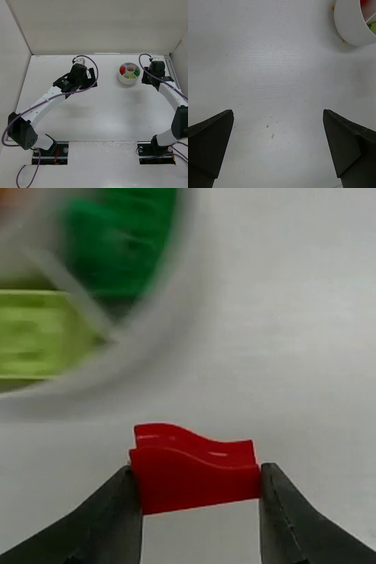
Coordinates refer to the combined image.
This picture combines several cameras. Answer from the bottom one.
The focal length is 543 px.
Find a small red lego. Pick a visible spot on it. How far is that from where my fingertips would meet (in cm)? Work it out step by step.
Where the fingertips would meet: at (202, 476), depth: about 14.9 cm
Small red lego: at (196, 471), depth: about 13.9 cm
Forward = object depth - fingertip depth = 13.9 - 14.9 = -1.0 cm
Right of the fingertips: about -0.1 cm
Down from the fingertips: about -0.3 cm
Distance = sqrt(forward^2 + right^2 + down^2) = sqrt((-1.0)^2 + (-0.1)^2 + (-0.3)^2) = 1.0 cm
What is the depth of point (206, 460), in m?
0.138
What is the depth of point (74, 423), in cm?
27.9
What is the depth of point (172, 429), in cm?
14.0
